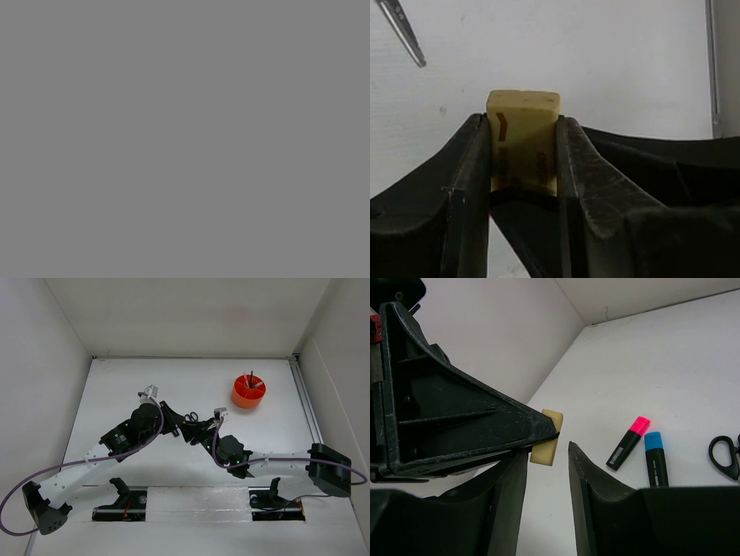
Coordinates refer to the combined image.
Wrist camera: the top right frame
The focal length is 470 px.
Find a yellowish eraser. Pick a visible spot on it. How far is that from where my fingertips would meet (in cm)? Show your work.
Where the fingertips would meet: pixel (527, 125), depth ≈ 14.9 cm
Yellowish eraser: pixel (525, 106), depth ≈ 13.6 cm
Forward = object depth − fingertip depth = 13.6 − 14.9 = -1.3 cm
Right of the fingertips ≈ 0.0 cm
Down from the fingertips ≈ -0.7 cm
Straight-line distance = √(forward² + right² + down²) = √((-1.3)² + 0.0² + (-0.7)²) = 1.5 cm
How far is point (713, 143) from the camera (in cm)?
18.9
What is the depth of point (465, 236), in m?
0.09
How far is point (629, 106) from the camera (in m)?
0.58
